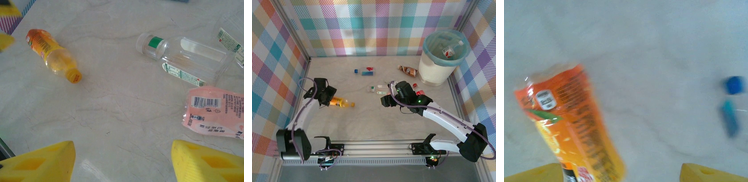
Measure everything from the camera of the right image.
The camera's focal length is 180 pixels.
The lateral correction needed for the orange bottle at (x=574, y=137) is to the left.
